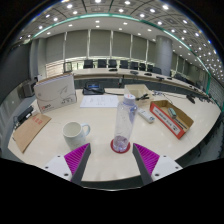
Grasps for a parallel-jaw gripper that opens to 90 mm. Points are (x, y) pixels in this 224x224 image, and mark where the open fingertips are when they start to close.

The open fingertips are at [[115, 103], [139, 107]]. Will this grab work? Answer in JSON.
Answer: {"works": true}

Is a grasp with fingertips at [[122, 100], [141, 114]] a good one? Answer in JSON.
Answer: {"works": true}

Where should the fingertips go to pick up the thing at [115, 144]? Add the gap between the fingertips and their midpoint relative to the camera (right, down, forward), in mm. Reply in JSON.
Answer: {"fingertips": [[113, 102], [141, 113]], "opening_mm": 87, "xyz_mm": [40, -11, 240]}

